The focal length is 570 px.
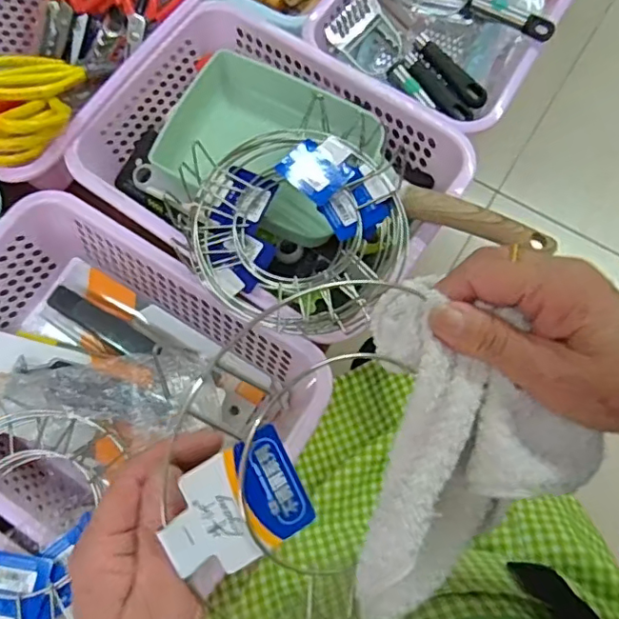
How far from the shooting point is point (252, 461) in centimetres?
24.1

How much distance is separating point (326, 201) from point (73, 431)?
0.283 metres

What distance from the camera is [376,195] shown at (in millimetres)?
487

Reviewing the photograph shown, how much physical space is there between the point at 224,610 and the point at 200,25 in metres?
0.564

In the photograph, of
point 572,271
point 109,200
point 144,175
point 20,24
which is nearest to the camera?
point 572,271

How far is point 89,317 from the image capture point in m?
0.560

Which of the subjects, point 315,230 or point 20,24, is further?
point 20,24

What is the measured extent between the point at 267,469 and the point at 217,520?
2.9cm

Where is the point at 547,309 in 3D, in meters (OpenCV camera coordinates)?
(0.101, 0.001, 0.247)

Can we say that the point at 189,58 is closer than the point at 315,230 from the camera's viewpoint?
No

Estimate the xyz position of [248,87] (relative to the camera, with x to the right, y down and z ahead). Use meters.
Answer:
(-0.062, -0.222, 0.574)

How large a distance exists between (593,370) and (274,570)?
32.1 centimetres

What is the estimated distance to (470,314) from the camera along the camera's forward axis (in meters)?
0.257

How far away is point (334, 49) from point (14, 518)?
0.545m

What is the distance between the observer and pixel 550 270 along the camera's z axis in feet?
0.829

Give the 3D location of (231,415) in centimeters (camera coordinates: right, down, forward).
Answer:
(-7.4, 10.1, 53.3)

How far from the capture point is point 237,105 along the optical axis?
22.81 inches

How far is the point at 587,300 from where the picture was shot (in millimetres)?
243

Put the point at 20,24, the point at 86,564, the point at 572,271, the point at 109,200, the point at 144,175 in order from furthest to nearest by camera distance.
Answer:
the point at 20,24 → the point at 144,175 → the point at 109,200 → the point at 572,271 → the point at 86,564

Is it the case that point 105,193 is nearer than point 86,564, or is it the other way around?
point 86,564

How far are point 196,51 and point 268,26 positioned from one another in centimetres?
8.3

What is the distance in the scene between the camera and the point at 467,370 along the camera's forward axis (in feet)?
0.870

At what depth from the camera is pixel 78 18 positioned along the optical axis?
0.628 meters
